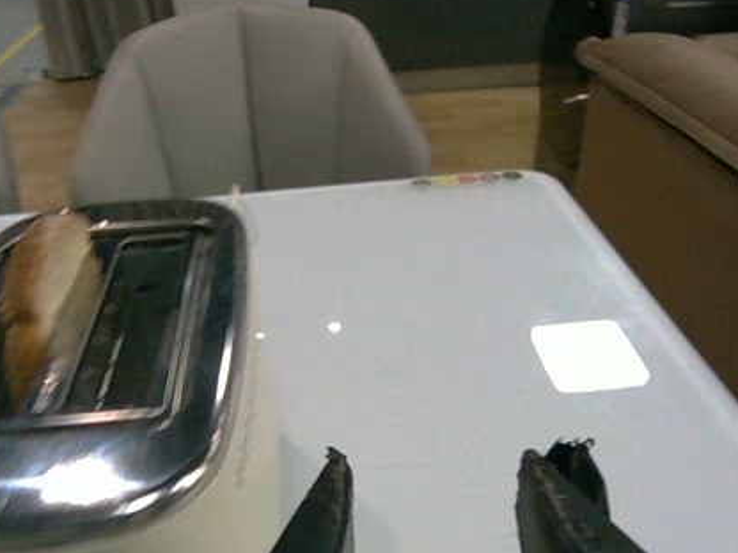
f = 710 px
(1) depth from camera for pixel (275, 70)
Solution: Maybe 1025 mm.
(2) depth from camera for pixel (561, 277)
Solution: Maybe 690 mm.
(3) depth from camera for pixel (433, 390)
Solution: Maybe 565 mm.
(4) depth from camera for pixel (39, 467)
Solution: Maybe 250 mm.
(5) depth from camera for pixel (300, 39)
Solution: Maybe 1015 mm.
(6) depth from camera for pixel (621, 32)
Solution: Maybe 1895 mm.
